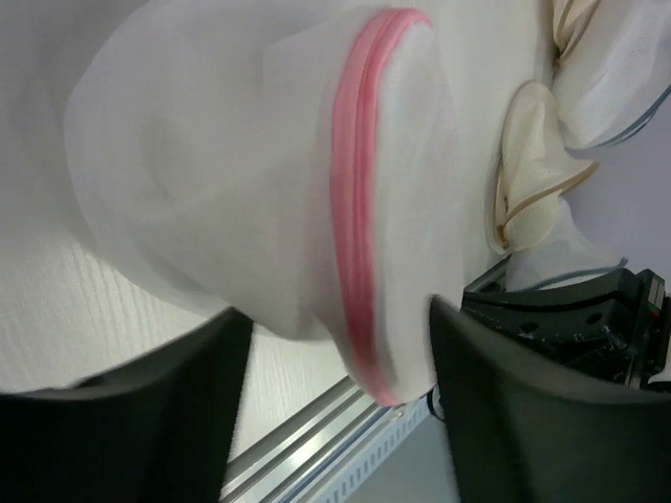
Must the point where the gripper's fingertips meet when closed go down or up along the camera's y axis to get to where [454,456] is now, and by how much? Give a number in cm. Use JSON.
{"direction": "down", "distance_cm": 3.8}

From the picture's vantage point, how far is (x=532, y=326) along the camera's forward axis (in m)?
0.216

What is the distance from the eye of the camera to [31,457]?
0.048m

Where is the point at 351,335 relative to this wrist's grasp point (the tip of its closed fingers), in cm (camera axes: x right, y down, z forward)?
(0.5, 0.7, -1.9)

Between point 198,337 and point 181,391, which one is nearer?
point 181,391

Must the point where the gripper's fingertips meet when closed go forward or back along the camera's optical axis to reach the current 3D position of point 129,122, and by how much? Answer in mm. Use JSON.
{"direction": "forward", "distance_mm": 29}

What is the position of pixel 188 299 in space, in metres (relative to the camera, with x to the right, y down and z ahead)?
(-0.082, 0.024, 0.221)

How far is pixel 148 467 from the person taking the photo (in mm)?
69

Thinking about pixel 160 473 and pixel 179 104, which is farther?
pixel 179 104

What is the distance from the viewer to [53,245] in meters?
0.170

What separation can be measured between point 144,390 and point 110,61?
0.507 ft

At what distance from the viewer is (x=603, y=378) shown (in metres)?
0.190

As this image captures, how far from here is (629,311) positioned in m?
0.190

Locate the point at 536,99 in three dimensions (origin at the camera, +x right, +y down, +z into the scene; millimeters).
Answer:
(221, -175, 461)

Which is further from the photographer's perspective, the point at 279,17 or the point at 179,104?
the point at 279,17

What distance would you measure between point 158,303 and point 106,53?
0.116m

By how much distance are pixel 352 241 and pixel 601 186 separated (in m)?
0.615

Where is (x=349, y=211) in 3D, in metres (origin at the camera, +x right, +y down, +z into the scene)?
(0.002, -0.013, 0.123)

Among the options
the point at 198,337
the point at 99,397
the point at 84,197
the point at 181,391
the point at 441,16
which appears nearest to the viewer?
the point at 99,397

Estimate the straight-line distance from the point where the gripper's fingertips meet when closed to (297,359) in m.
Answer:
0.167

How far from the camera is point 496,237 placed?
1.673ft

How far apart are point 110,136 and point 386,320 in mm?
141

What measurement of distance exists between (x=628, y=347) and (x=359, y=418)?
0.261 m

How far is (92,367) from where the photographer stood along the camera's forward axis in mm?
194

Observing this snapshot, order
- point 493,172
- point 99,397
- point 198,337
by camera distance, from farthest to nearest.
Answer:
point 493,172, point 198,337, point 99,397

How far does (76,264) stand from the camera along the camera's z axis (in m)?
0.178

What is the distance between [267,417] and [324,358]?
0.061 m
